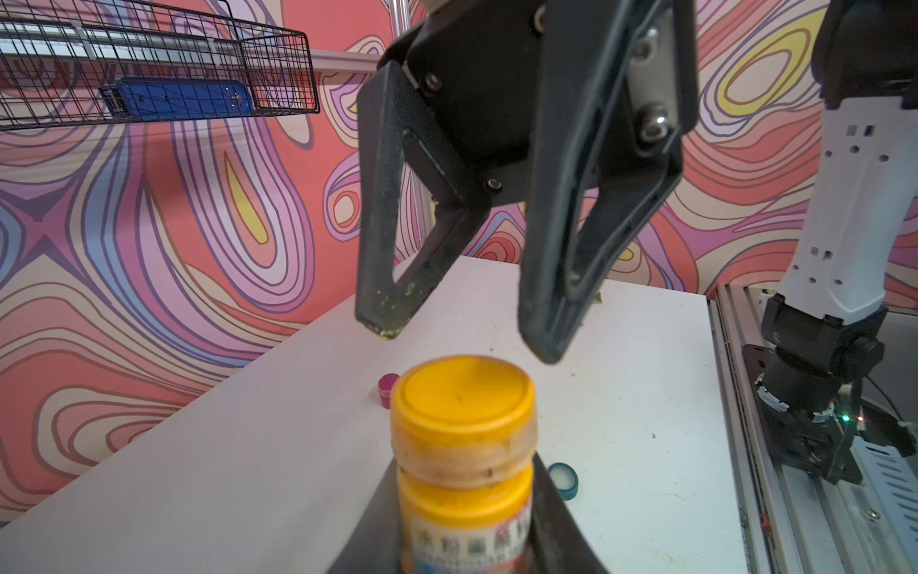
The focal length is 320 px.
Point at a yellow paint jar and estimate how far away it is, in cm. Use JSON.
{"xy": [464, 401], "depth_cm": 7.0}
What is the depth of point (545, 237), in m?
0.07
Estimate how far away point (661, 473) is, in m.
0.35
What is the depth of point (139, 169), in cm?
43.4
